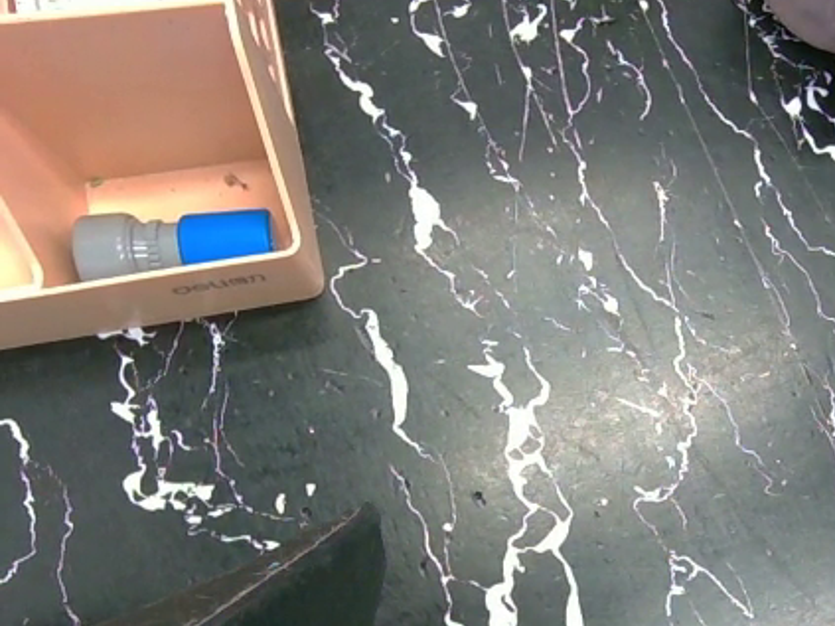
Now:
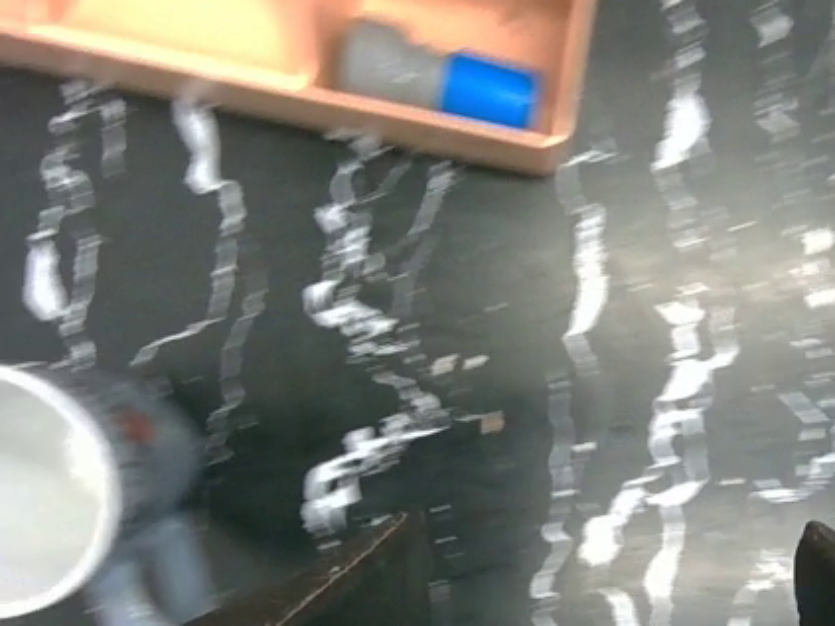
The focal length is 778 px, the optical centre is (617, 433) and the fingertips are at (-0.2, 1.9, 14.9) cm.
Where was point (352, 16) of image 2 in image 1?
[74, 221]
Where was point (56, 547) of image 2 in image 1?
out of view
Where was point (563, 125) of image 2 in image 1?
[297, 229]
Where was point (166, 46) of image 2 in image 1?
out of view
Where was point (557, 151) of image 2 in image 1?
[307, 261]
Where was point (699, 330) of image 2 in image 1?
[505, 382]
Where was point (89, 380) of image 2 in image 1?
out of view
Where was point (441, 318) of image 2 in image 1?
[261, 463]
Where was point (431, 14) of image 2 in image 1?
[154, 202]
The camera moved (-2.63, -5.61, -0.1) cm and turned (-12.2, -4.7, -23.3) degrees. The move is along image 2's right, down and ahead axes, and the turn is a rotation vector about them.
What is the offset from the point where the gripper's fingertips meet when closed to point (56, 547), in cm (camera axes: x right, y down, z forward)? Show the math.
Match in image 1: out of view, so can't triangulate
Depth by eye ≈ 21.6 cm
Right of the camera ≈ -15.8 cm
Down from the camera ≈ 3.2 cm
Offset = (right, down, depth) − fingertips = (-15.8, 3.2, 21.6) − (-0.2, 1.9, 14.9) = (-15.6, 1.3, 6.7) cm
Between the fingers? no
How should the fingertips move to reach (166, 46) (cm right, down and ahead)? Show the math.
Match in image 1: out of view, so can't triangulate
Depth by eye ≈ 25.1 cm
Right of the camera ≈ -14.8 cm
Down from the camera ≈ -12.7 cm
Offset = (right, down, depth) − fingertips = (-14.8, -12.7, 25.1) − (-0.2, 1.9, 14.9) = (-14.6, -14.6, 10.2) cm
Between the fingers? no
